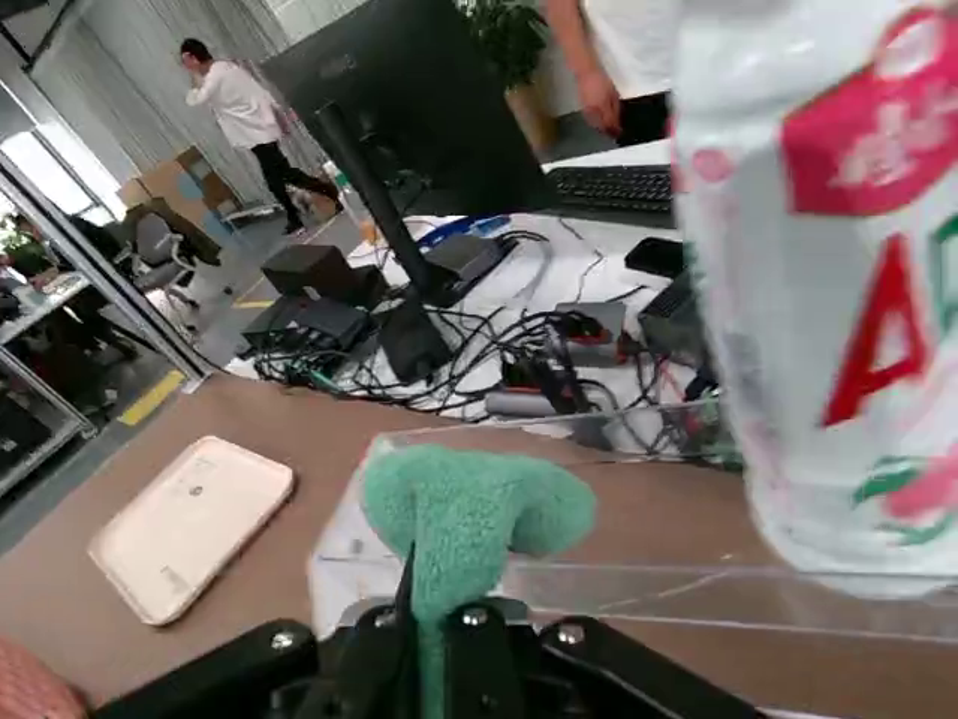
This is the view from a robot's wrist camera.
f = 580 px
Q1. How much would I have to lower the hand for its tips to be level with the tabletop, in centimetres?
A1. 26.8 cm

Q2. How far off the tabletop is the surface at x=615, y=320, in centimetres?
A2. 2.9 cm

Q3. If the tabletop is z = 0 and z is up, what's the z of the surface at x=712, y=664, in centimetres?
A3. 0.0 cm

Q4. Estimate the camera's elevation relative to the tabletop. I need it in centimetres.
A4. 38.7 cm

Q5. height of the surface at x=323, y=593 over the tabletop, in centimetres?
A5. 20.3 cm

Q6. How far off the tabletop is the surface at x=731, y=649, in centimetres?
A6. 0.0 cm

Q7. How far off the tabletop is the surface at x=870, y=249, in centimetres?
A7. 31.5 cm

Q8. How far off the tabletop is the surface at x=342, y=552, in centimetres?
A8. 20.7 cm

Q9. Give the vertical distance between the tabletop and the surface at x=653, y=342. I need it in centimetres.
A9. 1.6 cm

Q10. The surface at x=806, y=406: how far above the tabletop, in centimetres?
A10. 27.4 cm

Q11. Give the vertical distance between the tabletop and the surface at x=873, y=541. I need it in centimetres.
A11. 22.1 cm

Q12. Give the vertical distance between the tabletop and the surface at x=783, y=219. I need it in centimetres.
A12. 32.4 cm

